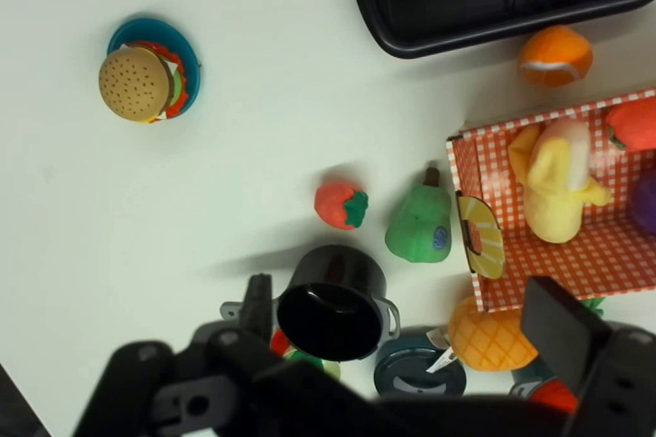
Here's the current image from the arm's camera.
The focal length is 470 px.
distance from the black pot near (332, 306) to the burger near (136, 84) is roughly 13.2 in
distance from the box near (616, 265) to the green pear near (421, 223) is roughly 7.2 in
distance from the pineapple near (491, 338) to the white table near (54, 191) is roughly 21.4 in
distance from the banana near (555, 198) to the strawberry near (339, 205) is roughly 7.8 in
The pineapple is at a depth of 19.4 in.
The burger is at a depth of 16.9 in.
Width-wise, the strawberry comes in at 2.2 in.
